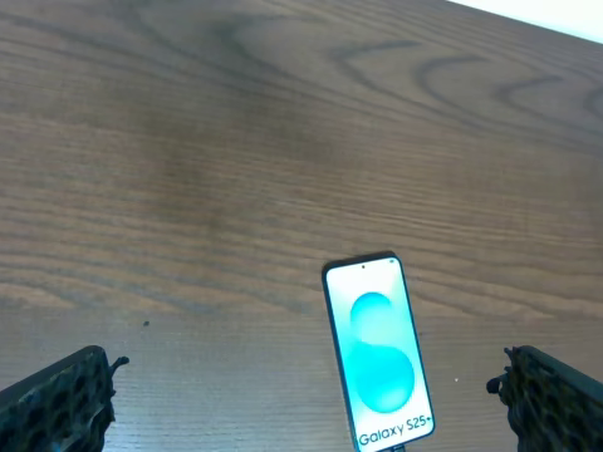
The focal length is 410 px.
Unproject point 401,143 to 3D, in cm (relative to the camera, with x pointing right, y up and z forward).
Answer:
(9.9, 8.2, 40.4)

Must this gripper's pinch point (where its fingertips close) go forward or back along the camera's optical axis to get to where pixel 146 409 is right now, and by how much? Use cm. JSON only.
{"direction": "forward", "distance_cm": 20.2}

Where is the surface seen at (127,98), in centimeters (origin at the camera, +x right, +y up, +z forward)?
(-14.3, 10.5, 33.4)

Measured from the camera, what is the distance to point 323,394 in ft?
1.103

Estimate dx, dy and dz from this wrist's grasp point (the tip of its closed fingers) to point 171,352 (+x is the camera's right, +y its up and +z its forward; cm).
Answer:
(-9.8, -6.2, 21.4)

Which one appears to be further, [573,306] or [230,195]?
[573,306]

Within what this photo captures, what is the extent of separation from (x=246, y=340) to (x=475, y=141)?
1.020ft

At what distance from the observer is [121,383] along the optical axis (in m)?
0.296

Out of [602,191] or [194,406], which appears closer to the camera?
[194,406]

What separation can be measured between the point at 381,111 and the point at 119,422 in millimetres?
348

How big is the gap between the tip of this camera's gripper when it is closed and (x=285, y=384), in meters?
0.252

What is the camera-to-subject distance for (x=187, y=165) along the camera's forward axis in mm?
339

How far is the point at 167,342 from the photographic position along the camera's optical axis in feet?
1.015

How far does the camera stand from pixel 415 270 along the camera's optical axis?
1.253ft

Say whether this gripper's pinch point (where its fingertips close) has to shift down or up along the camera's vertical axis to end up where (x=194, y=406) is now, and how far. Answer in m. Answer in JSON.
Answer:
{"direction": "down", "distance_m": 0.102}

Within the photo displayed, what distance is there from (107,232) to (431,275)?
284mm

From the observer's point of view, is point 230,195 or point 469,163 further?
point 469,163

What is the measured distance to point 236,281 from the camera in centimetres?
33.3

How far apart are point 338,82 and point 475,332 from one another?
10.82 inches

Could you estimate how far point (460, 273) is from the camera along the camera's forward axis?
39.6cm

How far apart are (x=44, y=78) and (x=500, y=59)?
0.461 m

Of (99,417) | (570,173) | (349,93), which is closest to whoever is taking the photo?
(99,417)

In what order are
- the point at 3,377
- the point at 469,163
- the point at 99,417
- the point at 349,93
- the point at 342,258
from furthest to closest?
the point at 469,163 → the point at 349,93 → the point at 342,258 → the point at 3,377 → the point at 99,417

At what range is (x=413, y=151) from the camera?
15.99 inches

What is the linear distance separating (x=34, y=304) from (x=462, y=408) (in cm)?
36.5

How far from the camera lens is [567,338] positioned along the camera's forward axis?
0.419m

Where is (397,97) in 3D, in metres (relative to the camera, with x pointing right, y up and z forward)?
(0.097, 0.131, 0.413)
